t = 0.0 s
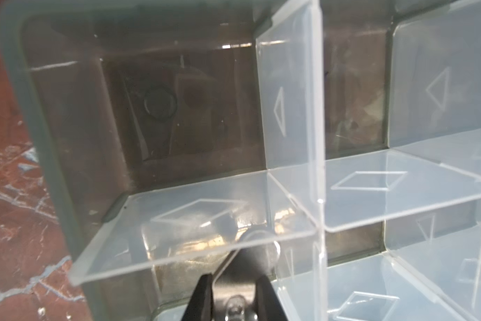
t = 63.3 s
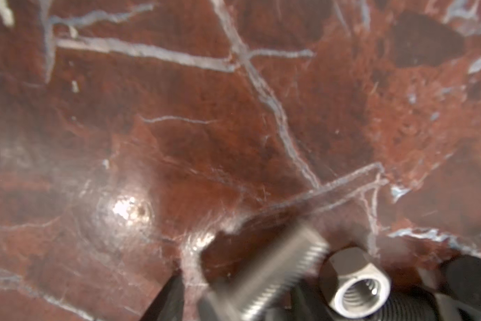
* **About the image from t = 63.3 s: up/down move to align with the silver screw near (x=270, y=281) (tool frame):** up by 1.2cm
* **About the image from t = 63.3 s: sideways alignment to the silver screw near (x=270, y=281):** right by 1.2cm
